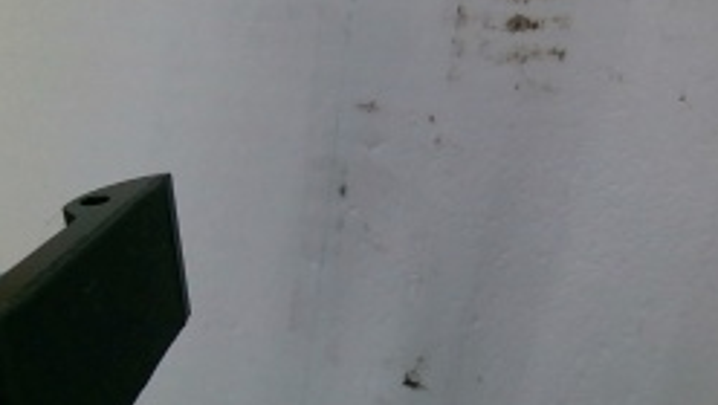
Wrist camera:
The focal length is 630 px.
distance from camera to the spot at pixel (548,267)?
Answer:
21.8cm.
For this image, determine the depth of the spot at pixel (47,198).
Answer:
26.1cm.
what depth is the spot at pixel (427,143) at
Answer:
22.2cm.
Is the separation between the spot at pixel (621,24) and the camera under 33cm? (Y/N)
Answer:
Y.
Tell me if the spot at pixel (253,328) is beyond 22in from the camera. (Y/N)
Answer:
N.
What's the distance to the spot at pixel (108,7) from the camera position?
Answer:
24.4cm.
